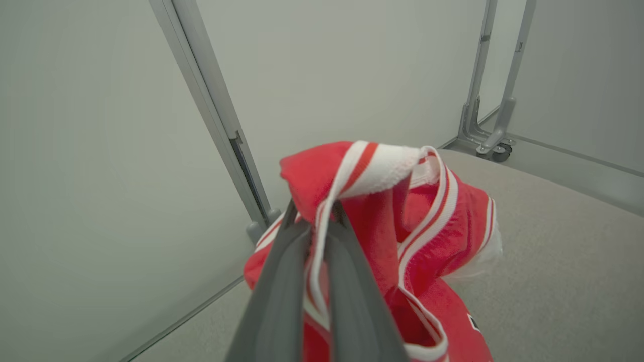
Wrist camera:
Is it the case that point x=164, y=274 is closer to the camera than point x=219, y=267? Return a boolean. True
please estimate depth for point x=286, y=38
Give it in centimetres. 42.7 cm
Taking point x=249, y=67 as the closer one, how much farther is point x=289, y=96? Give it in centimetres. 6.4 cm
